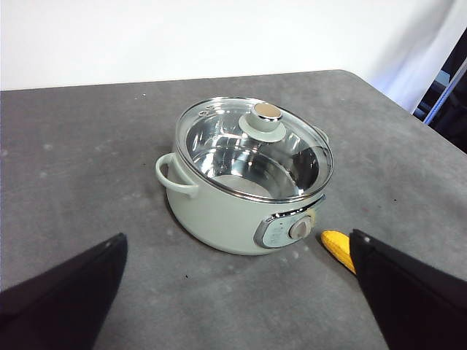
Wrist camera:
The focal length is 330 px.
(1) How far ahead of the fingertips is the pot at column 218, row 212, measured along the gripper's pointing direction?
A: 126 mm
B: 271 mm
Solution: B: 271 mm
(2) I need the distance from the fingertips to the corn.
A: 214 mm
B: 432 mm
Solution: B: 432 mm
(3) Lateral shift needed to align the end effector with the pot?
A: 26 mm left
B: 26 mm right
Solution: A: 26 mm left
